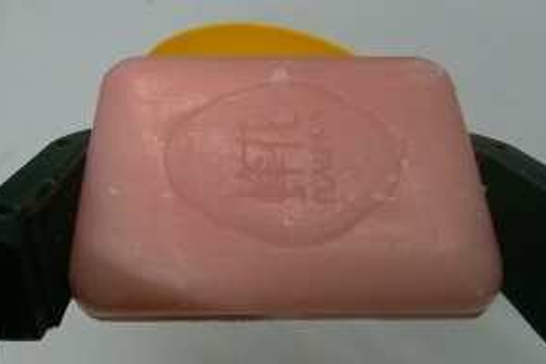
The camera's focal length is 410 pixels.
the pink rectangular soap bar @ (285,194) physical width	5.1 cm
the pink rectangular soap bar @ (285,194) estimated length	7.5 cm
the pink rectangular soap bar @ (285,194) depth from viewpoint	7.4 cm
